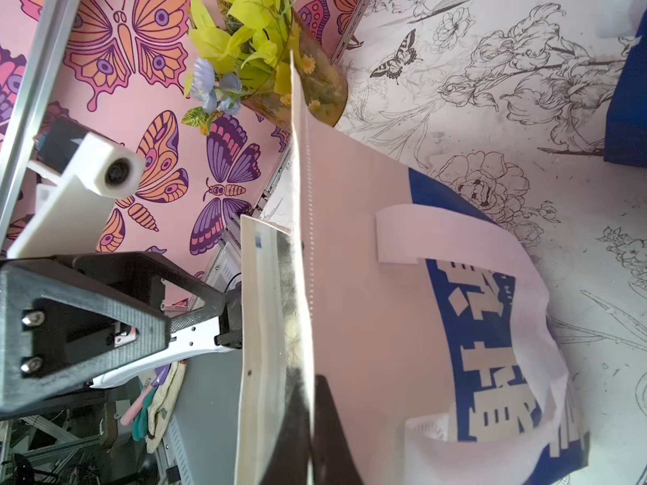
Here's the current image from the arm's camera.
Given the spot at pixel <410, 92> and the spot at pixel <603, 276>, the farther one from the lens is the spot at pixel <410, 92>.
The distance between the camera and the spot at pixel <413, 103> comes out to 42.8 centimetres.
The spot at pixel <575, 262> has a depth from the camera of 28.6 centimetres.
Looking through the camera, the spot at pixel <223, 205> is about 64.8 centimetres away.
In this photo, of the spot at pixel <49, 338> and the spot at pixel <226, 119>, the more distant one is the spot at pixel <226, 119>.
